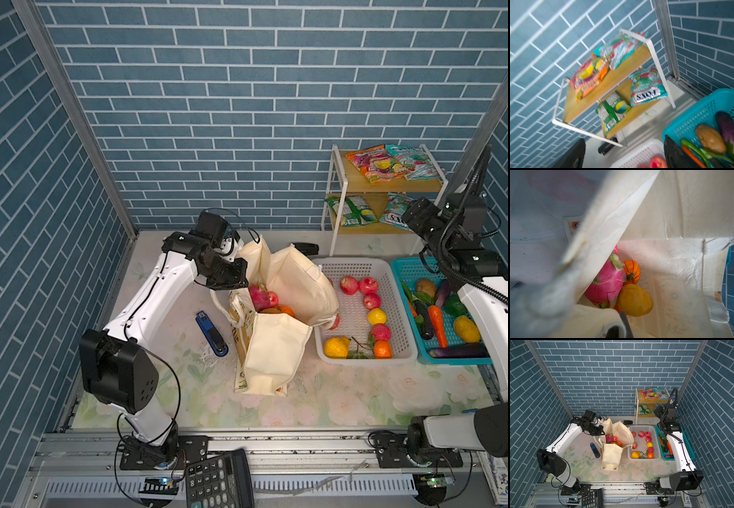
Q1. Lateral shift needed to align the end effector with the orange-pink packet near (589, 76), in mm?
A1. Probably 90mm to the left.

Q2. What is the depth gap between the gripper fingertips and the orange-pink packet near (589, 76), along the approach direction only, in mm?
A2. 188mm more.

